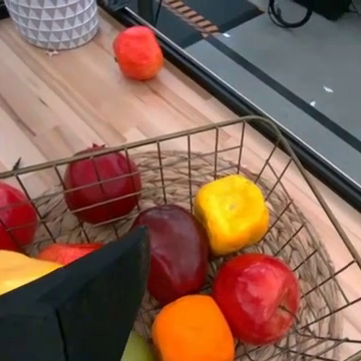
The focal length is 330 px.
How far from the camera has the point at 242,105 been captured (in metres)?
0.489

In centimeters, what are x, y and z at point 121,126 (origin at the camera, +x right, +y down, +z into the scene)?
(-8.0, -7.6, 47.9)

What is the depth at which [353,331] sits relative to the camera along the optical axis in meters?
0.327

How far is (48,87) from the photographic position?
51.5 cm

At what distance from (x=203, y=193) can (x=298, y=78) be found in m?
1.666

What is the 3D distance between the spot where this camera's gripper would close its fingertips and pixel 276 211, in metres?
0.306

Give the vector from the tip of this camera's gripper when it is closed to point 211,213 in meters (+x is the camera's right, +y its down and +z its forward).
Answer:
(0.002, 0.012, 0.209)

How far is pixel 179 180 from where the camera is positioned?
42.3 cm

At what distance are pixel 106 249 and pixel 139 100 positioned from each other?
444mm

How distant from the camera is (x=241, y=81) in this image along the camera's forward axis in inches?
67.71

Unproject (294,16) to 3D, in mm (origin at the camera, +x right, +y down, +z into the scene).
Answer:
(750, -1087, 2064)

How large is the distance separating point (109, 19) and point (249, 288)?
0.546 meters

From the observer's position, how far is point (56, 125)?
0.476 metres

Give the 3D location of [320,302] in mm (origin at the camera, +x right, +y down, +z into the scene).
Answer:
(152, 133, 335)

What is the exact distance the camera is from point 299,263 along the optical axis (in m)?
0.362

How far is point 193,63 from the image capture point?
0.533 m

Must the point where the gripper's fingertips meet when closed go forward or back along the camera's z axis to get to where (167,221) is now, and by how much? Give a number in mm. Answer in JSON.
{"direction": "forward", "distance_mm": 205}

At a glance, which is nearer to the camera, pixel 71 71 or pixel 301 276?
pixel 301 276

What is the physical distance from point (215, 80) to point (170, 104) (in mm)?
81

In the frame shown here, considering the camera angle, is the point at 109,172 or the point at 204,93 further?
the point at 204,93

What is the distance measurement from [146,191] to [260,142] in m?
0.184

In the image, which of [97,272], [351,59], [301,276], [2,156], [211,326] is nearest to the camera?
[97,272]

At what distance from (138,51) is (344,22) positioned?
217.5 centimetres

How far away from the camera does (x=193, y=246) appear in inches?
11.93

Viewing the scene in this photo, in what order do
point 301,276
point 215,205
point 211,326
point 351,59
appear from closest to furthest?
point 211,326
point 215,205
point 301,276
point 351,59

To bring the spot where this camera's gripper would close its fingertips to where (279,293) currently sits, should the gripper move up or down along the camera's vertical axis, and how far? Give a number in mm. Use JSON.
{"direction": "down", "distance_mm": 78}

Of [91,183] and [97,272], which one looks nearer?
[97,272]
